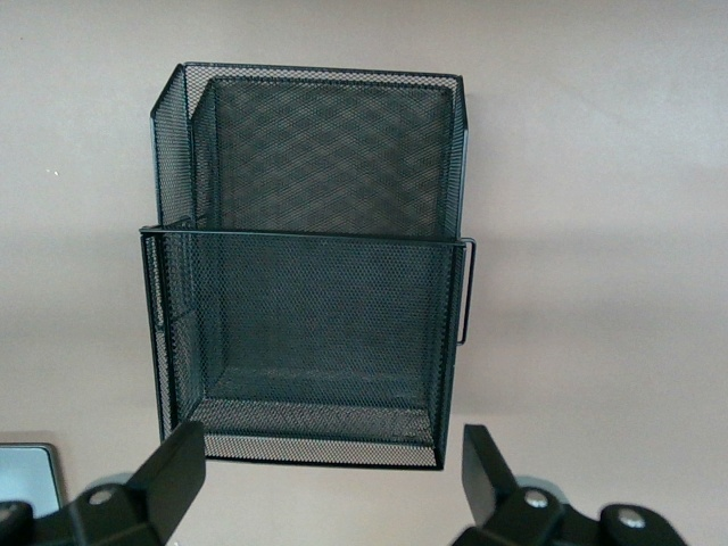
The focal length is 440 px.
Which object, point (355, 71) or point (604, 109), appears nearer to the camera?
point (355, 71)

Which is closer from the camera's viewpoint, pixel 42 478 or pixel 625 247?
pixel 625 247

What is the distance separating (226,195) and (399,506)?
1.444 ft

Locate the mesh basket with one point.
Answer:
(308, 274)

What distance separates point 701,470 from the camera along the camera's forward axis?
1.782 feet

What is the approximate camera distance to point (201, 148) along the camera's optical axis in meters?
0.428

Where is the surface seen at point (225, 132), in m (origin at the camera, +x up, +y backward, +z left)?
(0.148, -0.456, 0.147)

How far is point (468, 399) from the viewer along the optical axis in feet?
1.727

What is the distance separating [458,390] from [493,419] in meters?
0.058

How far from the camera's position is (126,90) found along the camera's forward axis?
1.479 feet

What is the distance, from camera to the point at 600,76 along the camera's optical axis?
0.438 metres

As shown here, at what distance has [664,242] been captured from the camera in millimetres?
476

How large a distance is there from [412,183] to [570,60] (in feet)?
0.645

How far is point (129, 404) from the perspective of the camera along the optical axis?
0.539 meters

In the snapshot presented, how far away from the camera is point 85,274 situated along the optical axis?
1.638ft

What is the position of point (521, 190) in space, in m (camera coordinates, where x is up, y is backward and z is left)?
(0.090, -0.467, -0.164)

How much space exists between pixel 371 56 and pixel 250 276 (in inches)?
10.36

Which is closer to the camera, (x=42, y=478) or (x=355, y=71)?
(x=355, y=71)
